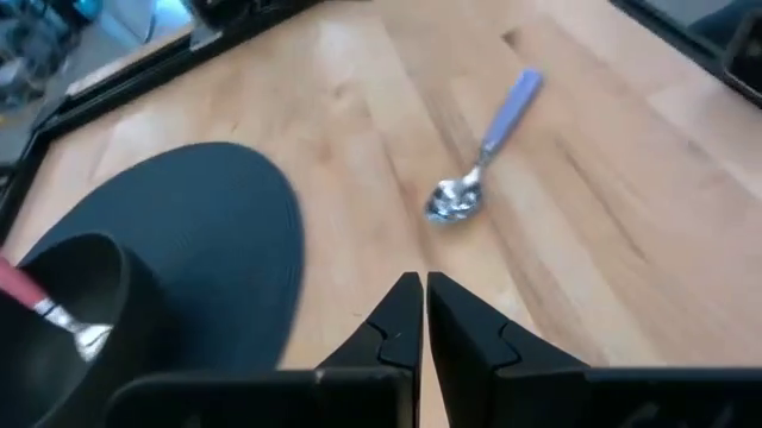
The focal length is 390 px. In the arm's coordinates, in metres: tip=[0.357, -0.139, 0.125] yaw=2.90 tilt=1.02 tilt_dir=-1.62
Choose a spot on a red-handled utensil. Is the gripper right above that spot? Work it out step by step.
Red-handled utensil: at (19, 285)
Going straight down, the gripper lands at: (476, 388)
Offset right in the image: about -0.308 m
Offset up in the image: about 0.076 m
Image right, in the arm's axes = (cos(yaw), sin(yaw)) = (cos(2.90), sin(2.90)) = (-0.971, 0.239)
Image up, in the arm's axes = (-sin(yaw), cos(yaw)) = (-0.239, -0.971)
Move = offset right * image right + offset up * image up = -0.308 * (-0.971, 0.239) + 0.076 * (-0.239, -0.971) = (0.281, -0.147) m
Target = tip + move = (0.357, -0.139) + (0.281, -0.147) = (0.638, -0.286) m
Length of the move = sqrt(0.281^2 + (-0.147)^2) = 0.317 m
Lined up (within 0.02 m)? 0.317 >= 0.02, so no
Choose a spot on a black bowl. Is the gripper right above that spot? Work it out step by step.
Black bowl: at (91, 274)
Going straight down, the gripper lands at: (476, 388)
Offset right in the image: about -0.273 m
Offset up in the image: about 0.091 m
Image right, in the arm's axes = (cos(yaw), sin(yaw)) = (cos(2.90), sin(2.90)) = (-0.971, 0.239)
Image up, in the arm's axes = (-sin(yaw), cos(yaw)) = (-0.239, -0.971)
Move = offset right * image right + offset up * image up = -0.273 * (-0.971, 0.239) + 0.091 * (-0.239, -0.971) = (0.243, -0.154) m
Target = tip + move = (0.357, -0.139) + (0.243, -0.154) = (0.600, -0.293) m
Length of the move = sqrt(0.243^2 + (-0.154)^2) = 0.288 m
Lined up (within 0.02 m)? 0.288 >= 0.02, so no
